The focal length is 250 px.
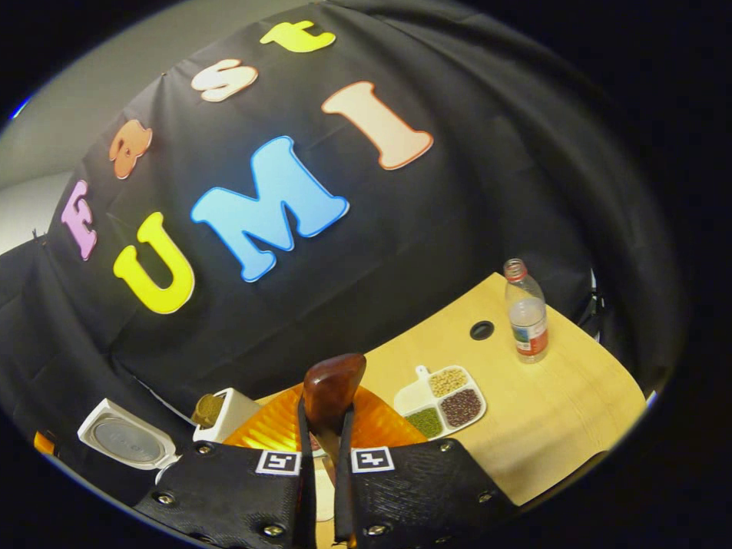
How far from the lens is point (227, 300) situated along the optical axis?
585 mm

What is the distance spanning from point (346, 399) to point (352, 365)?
0.77 inches

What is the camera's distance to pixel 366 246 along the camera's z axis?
23.12 inches

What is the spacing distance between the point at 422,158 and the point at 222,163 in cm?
50.1

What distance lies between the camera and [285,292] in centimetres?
60.0

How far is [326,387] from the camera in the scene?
0.090 metres

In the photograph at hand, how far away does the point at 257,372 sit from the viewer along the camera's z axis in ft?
2.159

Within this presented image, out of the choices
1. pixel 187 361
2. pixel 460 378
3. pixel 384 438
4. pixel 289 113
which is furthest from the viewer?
pixel 187 361

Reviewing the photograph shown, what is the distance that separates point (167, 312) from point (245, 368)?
1.060 ft

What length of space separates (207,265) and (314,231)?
0.311m

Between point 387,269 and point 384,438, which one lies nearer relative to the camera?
point 384,438

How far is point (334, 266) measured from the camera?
1.947 ft

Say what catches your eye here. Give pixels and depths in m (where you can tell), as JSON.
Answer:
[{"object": "toaster", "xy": [226, 415], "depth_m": 0.392}, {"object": "water bottle", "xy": [525, 311]}]

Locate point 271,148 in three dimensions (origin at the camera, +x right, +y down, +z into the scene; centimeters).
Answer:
(-21.6, -35.5, 49.6)

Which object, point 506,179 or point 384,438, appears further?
point 506,179

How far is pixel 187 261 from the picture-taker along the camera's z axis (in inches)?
21.19

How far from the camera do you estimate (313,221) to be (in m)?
0.558

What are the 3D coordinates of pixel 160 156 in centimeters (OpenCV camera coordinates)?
(-57.4, -40.8, 44.1)
